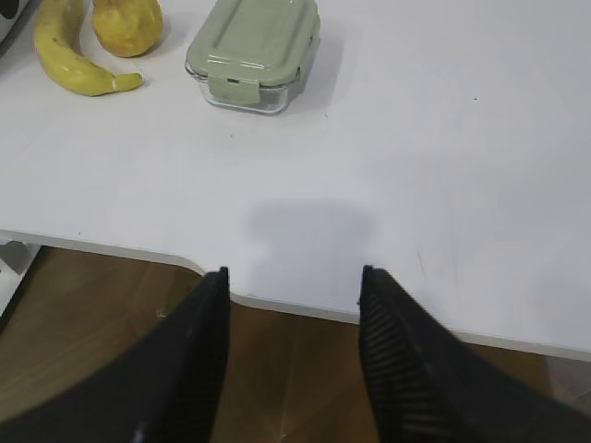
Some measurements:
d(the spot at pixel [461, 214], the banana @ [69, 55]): 0.377 m
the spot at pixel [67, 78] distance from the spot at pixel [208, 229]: 0.204 m
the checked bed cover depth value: not in the image
